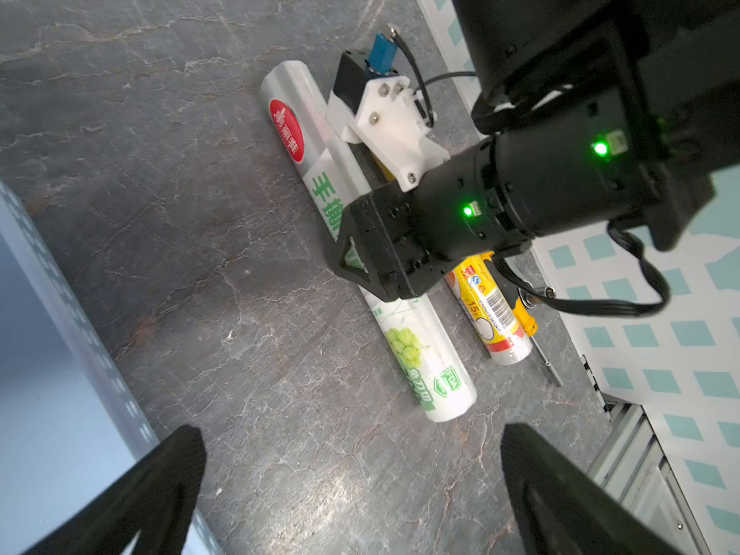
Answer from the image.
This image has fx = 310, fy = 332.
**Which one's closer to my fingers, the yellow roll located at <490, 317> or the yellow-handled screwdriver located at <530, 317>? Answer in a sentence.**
The answer is the yellow roll.

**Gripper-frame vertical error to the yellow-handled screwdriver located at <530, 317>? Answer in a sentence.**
Shift 4.3 inches down.

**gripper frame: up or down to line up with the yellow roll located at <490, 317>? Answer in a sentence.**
Go down.

